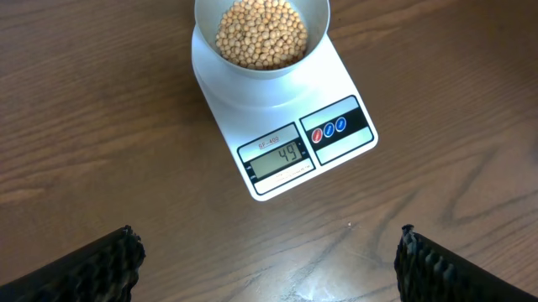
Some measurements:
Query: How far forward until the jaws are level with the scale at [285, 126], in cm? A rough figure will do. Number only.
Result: 20
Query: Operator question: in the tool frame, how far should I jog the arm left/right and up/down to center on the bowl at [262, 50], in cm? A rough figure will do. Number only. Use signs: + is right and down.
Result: -1, -4
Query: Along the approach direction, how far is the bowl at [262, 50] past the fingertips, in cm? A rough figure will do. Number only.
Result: 21
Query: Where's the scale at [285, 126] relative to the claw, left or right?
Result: right
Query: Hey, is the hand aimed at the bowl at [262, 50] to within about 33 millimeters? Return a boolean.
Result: False
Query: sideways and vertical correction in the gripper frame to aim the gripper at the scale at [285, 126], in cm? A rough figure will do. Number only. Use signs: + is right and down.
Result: 2, 3
